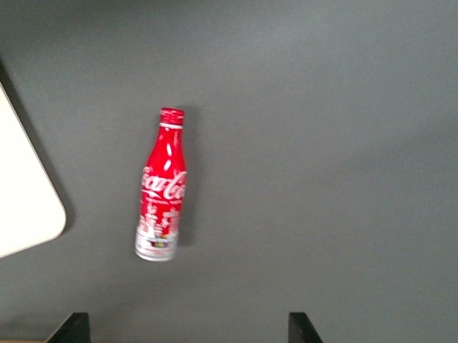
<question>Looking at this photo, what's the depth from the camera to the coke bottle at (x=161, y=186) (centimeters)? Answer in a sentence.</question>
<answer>The range from the camera to the coke bottle at (x=161, y=186) is 39.5 centimeters.</answer>
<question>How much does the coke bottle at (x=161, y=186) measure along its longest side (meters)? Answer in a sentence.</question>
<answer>Measured end to end, the coke bottle at (x=161, y=186) is approximately 0.185 meters.</answer>
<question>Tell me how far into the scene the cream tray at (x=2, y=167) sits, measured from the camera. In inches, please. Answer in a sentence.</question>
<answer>Along the camera's viewing axis, the cream tray at (x=2, y=167) is 17.0 inches out.</answer>
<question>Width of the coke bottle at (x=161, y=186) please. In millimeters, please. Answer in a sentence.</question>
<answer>Side to side, the width of the coke bottle at (x=161, y=186) is about 51 millimeters.</answer>
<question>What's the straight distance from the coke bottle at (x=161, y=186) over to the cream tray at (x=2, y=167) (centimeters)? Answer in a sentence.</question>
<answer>In the real scene, the coke bottle at (x=161, y=186) and the cream tray at (x=2, y=167) are separated by 21.4 centimeters, point to point.</answer>
